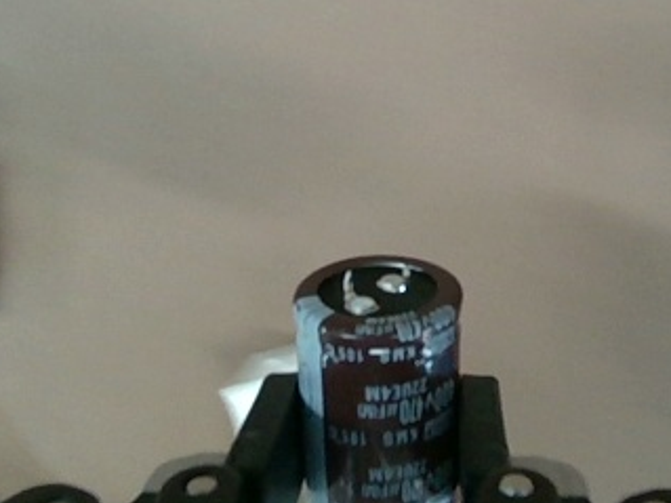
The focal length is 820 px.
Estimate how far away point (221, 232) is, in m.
0.293
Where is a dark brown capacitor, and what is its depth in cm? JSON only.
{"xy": [377, 316], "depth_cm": 14.8}
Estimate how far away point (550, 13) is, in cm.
25.6
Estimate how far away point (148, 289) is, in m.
0.304
